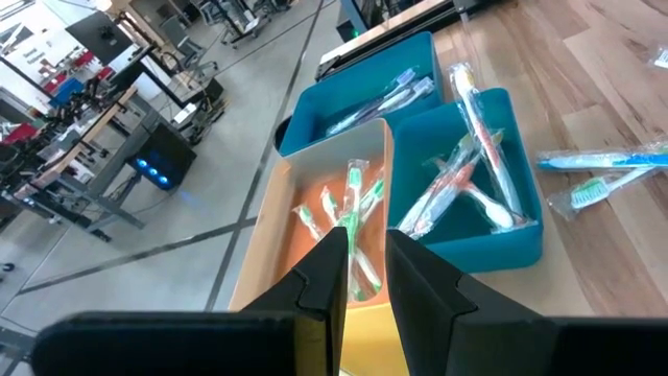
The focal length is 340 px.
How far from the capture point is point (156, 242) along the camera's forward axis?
2843mm

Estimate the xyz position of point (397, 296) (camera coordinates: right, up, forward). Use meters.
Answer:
(0.016, -0.028, 0.089)

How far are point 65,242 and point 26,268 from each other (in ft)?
2.28

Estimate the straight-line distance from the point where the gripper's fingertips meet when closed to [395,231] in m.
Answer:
0.01

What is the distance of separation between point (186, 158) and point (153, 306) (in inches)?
71.04

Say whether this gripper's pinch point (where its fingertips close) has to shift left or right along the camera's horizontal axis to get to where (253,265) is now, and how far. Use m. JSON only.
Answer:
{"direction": "left", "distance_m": 0.113}

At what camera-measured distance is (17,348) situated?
2.26 meters

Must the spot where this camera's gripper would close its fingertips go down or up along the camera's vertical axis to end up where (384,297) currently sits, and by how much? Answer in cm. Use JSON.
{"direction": "down", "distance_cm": 6.8}

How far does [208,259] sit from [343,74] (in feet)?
6.43

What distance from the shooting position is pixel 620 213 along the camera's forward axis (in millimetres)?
277

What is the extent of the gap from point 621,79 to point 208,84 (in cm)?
498.7

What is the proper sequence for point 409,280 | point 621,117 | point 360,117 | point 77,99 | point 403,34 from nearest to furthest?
point 409,280 → point 621,117 → point 360,117 → point 403,34 → point 77,99

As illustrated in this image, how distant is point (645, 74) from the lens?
0.35 m

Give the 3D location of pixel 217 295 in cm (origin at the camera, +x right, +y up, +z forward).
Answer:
(-67.8, -59.7, 192.8)

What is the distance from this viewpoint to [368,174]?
456 mm

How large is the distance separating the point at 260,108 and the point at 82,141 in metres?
1.64

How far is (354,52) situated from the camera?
757 mm

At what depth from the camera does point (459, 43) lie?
1.908 feet

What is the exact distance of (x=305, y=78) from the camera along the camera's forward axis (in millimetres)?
3403

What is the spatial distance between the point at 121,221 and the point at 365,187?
3931mm

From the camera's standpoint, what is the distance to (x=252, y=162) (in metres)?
2.85

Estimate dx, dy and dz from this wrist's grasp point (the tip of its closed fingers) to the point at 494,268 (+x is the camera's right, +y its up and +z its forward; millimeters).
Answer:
(131, -51, 190)

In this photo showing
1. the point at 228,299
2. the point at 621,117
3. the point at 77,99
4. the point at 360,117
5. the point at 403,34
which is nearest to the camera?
the point at 621,117

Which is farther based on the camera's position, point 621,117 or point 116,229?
point 116,229

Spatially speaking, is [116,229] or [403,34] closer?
[403,34]

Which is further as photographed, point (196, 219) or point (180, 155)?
point (180, 155)

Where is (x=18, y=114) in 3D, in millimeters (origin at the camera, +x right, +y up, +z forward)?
(-3477, 836, 3660)
